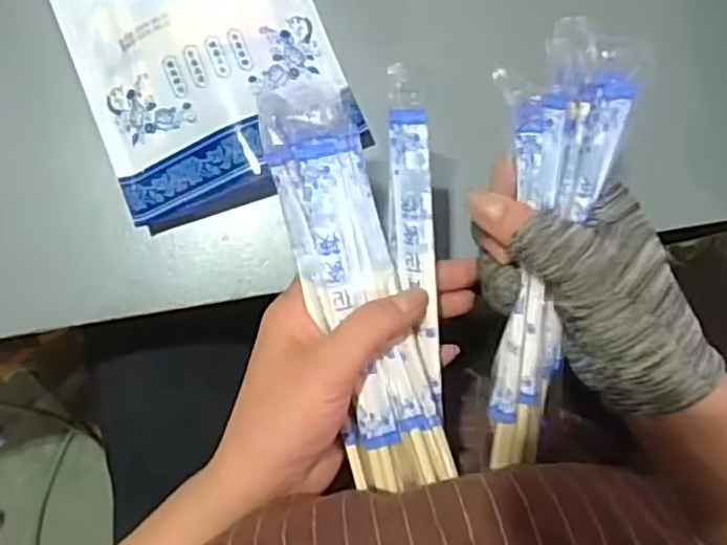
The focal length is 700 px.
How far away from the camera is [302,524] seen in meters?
0.277

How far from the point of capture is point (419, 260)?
332mm

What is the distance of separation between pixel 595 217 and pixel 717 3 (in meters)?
0.205

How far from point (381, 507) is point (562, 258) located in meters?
0.127

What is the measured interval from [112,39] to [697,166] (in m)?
0.357

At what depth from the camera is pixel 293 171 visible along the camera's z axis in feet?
1.013

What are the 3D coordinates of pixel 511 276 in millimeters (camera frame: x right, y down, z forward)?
(67, 2, 321)

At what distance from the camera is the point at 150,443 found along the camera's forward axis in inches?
19.97

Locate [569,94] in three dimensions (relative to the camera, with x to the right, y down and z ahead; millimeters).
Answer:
(86, -74, 293)

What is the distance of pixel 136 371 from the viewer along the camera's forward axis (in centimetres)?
50.8

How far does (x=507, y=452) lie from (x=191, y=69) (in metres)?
0.261

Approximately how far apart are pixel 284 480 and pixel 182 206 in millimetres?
166

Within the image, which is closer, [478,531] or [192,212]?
[478,531]

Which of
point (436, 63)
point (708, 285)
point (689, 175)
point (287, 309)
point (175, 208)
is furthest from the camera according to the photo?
point (708, 285)

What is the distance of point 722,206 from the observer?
433 mm

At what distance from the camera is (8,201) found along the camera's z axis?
552 millimetres

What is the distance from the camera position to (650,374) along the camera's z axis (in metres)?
0.304

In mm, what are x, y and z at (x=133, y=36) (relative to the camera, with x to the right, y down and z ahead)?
(-126, -130, 388)

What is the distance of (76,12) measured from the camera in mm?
398

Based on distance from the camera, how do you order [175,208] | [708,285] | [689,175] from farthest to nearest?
[708,285] → [689,175] → [175,208]

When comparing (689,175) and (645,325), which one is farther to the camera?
(689,175)

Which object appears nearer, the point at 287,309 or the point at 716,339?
the point at 287,309

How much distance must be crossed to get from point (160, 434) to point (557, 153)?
34.7 centimetres
